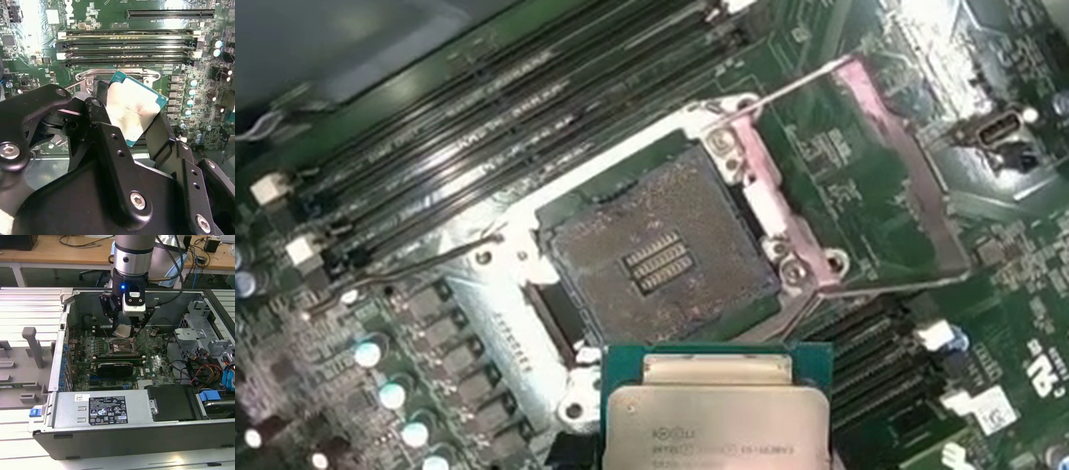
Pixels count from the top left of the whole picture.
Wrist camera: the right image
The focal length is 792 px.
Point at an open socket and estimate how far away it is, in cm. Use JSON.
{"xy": [656, 255], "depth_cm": 24.7}
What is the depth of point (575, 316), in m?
0.248
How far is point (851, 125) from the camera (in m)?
0.248
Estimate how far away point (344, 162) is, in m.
0.247
